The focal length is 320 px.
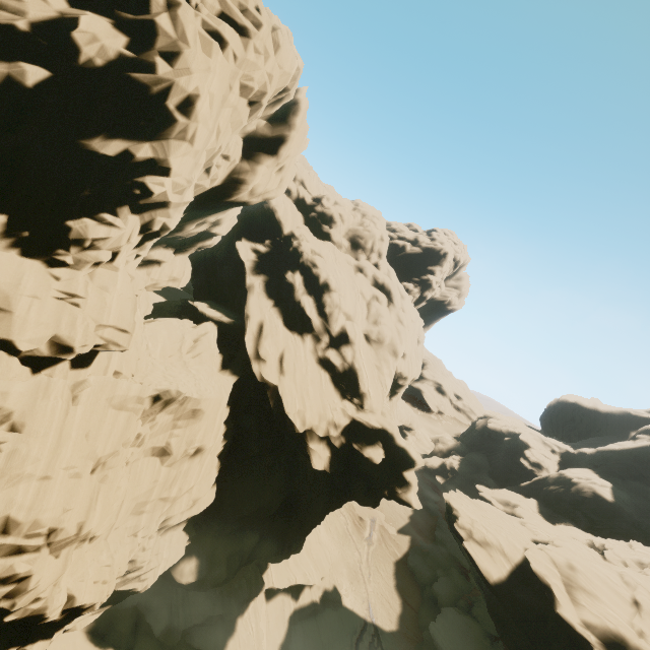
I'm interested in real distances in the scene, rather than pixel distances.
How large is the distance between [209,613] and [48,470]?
22712 millimetres

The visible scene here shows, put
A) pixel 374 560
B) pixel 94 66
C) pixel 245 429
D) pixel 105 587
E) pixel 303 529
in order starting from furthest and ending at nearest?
pixel 374 560, pixel 303 529, pixel 245 429, pixel 105 587, pixel 94 66

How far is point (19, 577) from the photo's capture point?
12891 mm

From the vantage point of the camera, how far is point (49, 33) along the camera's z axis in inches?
446

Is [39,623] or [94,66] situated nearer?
[94,66]

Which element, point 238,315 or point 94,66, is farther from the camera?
point 238,315

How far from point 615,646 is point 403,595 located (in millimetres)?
24551

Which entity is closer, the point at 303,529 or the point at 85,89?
the point at 85,89

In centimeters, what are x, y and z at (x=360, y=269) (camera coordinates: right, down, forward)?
(444, -701, 4116)

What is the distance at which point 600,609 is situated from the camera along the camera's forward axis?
2630cm

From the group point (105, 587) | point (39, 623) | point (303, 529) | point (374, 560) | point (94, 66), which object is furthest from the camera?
point (374, 560)

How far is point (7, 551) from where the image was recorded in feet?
40.3

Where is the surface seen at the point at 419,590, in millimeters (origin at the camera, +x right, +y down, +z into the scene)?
(12783, 35752, 43750)

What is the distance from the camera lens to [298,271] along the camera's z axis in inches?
1383

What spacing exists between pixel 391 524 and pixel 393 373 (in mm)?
33155

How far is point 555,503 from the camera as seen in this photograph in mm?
49844

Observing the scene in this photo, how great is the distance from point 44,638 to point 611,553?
49.9 metres

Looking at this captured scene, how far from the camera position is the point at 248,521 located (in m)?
26.3

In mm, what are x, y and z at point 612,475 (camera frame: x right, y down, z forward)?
(46456, 24334, 52438)

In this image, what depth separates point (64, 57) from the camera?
1166 centimetres

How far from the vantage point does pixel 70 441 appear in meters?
12.8

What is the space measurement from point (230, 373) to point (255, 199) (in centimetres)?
1381

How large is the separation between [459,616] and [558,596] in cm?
1577
